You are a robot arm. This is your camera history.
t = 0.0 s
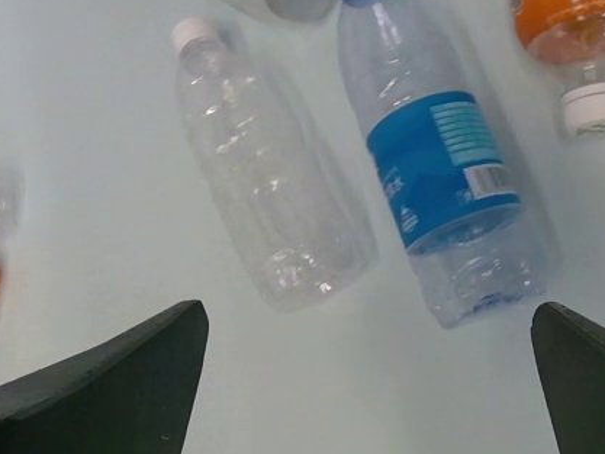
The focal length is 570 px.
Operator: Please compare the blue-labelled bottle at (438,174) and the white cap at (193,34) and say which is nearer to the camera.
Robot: blue-labelled bottle
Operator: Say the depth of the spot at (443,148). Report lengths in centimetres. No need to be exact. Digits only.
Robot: 27
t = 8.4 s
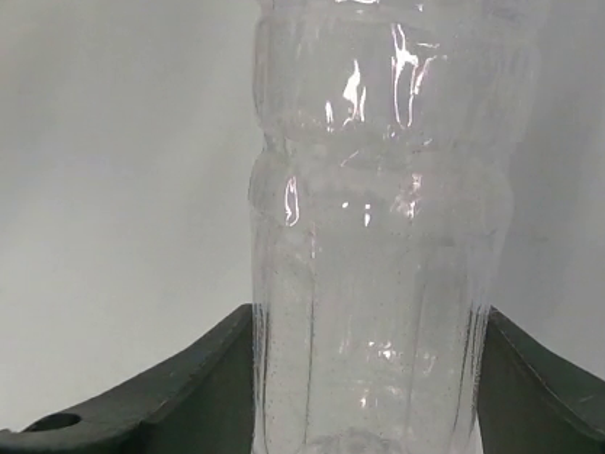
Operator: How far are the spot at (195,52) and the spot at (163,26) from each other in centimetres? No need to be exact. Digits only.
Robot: 3
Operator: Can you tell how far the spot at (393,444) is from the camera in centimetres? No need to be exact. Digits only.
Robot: 14
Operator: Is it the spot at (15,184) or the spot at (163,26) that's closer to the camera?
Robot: spot at (163,26)
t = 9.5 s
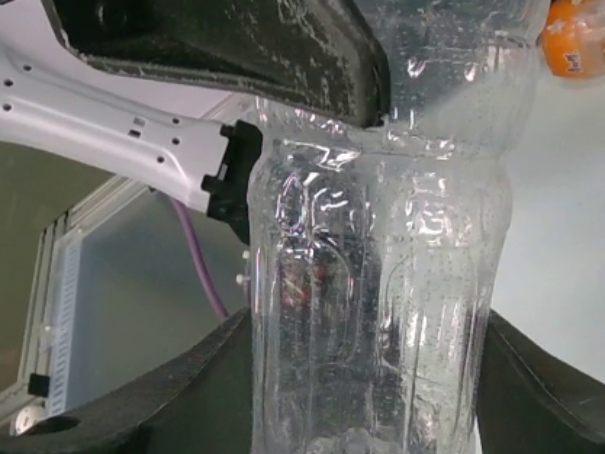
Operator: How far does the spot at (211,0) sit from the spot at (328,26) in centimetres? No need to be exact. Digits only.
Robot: 3
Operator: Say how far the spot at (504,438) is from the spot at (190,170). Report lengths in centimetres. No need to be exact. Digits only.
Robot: 38
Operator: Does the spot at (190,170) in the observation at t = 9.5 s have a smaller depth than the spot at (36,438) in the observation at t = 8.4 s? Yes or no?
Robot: no
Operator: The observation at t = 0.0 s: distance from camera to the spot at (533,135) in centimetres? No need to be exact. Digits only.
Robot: 30
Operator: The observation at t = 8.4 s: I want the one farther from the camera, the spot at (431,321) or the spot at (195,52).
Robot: spot at (195,52)
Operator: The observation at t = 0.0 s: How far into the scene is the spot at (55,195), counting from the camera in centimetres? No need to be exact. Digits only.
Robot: 53
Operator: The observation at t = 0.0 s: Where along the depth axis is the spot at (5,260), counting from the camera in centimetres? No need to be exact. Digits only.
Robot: 57
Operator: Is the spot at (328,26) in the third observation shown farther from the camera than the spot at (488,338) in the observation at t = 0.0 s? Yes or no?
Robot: no
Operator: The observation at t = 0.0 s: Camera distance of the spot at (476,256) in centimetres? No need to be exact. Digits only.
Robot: 26
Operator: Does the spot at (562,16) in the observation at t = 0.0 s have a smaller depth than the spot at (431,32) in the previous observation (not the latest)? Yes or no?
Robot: no
